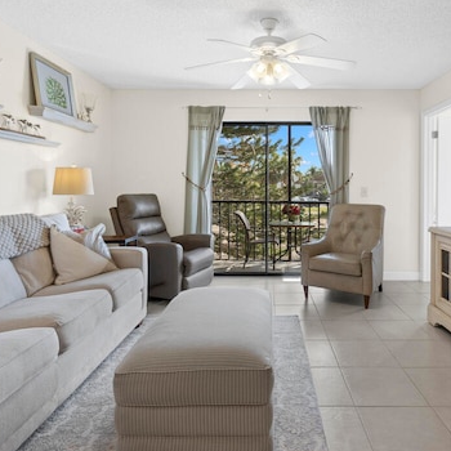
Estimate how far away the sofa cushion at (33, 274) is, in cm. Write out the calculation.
Opposite edges: (28, 251), (45, 287)
Actual span ≈ 27.4 cm
Span in the image = √((45 - 28)² + (287 - 251)²) = 40 px
Focal length ≈ 390 px
Distance = focal length × actual span / span in the image = 390 × 27.4 / 40 = 267.1 cm
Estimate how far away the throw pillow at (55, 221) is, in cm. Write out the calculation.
Opposite edges: (39, 215), (72, 230)
Actual span ≈ 29.9 cm
Span in the image = √((72 - 39)² + (230 - 215)²) = 36 px
Distance = focal length × actual span / span in the image = 390 × 29.9 / 36 = 323.9 cm
